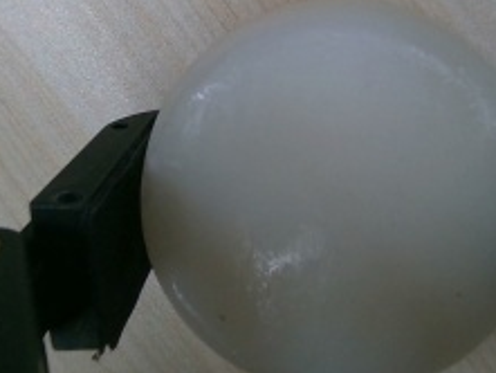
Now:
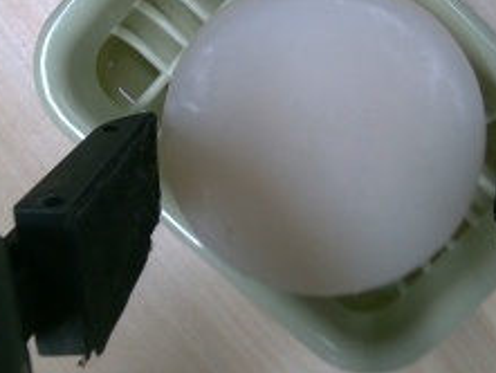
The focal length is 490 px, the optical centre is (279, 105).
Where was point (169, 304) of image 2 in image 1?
out of view
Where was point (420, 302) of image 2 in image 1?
out of view
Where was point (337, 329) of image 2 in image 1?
out of view
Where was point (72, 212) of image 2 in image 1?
on the gripper
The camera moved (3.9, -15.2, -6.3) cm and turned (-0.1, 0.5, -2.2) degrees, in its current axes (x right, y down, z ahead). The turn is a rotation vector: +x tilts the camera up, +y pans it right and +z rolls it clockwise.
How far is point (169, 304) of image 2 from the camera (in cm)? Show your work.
Match in image 1: out of view, so can't triangulate
Depth ≈ 15.5 cm
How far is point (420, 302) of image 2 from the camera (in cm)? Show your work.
Match in image 1: out of view, so can't triangulate
Depth ≈ 12.3 cm
